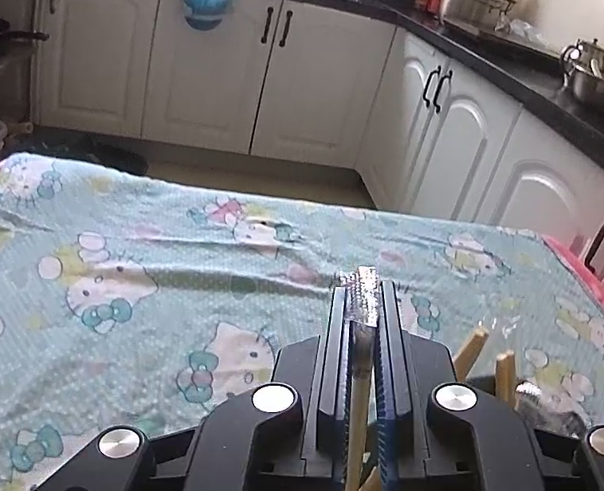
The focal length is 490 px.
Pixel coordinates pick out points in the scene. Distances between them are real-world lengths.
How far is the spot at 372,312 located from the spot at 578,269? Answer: 25.6 inches
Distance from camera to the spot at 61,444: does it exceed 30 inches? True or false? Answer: false
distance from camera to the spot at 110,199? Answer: 20.7 inches
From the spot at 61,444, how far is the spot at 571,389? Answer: 17.7 inches
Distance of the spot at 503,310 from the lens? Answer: 20.5 inches
